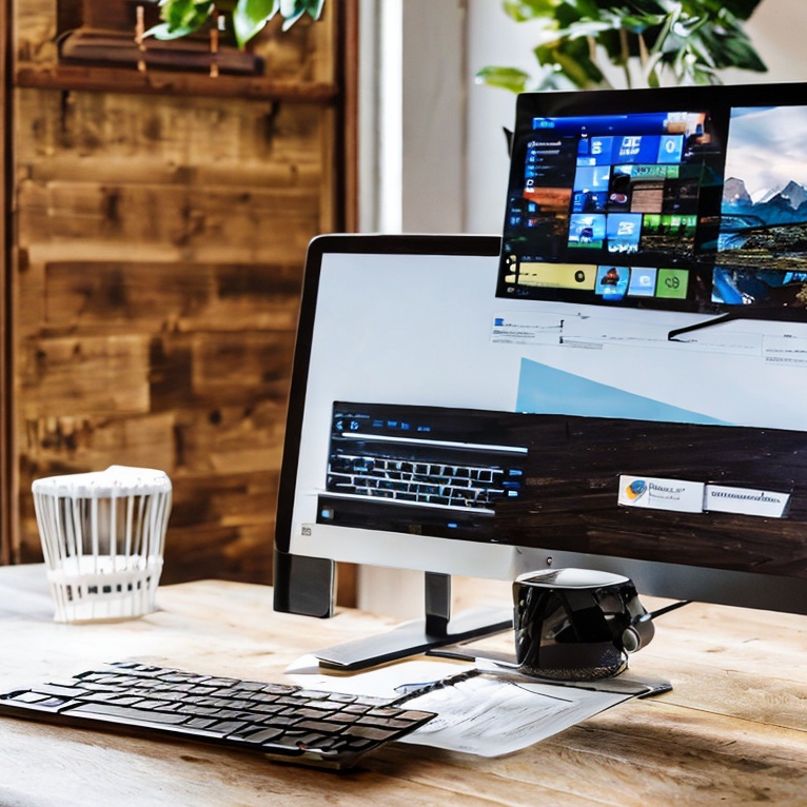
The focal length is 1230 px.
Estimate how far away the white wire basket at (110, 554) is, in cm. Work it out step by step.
Opposite edges: (110, 466), (109, 620)
Real size ≈ 18.2 cm
Size in pixels = √((110 − 109)² + (620 − 466)²) = 154 px
Depth = focal length × real size ÷ size in pixels = 1230 × 18.2 ÷ 154 = 145.4 cm
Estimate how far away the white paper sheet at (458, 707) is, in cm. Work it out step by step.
Opposite edges: (291, 663), (594, 715)
Real size ≈ 26.4 cm
Size in pixels = √((594 − 291)² + (715 − 663)²) = 307 px
Depth = focal length × real size ÷ size in pixels = 1230 × 26.4 ÷ 307 = 105.8 cm
